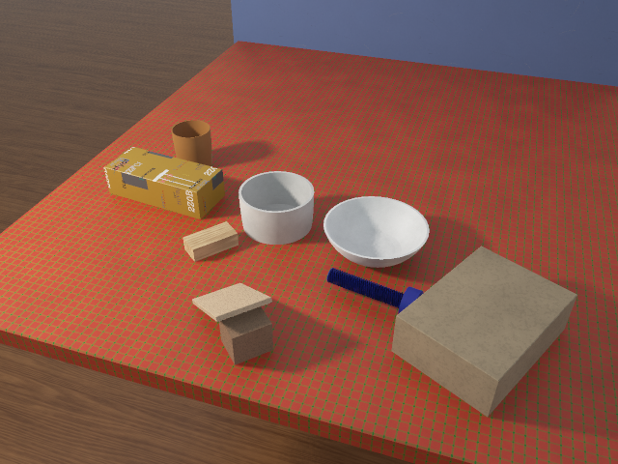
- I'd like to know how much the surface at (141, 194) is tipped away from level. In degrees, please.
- 90 degrees.
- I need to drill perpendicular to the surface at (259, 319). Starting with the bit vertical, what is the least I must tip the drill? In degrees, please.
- 0 degrees.
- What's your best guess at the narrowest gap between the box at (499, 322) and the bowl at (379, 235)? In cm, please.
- 6.0cm.
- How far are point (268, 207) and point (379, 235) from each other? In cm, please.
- 17.2cm.
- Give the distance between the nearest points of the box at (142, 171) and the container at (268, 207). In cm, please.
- 5.3cm.
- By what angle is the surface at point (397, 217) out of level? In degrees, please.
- 55 degrees.
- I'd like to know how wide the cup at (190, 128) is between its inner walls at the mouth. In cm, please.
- 5.9cm.
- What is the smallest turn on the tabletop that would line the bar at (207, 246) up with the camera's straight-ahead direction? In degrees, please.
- 56 degrees.
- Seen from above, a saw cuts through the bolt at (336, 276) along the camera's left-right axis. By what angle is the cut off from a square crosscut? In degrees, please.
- 61 degrees.
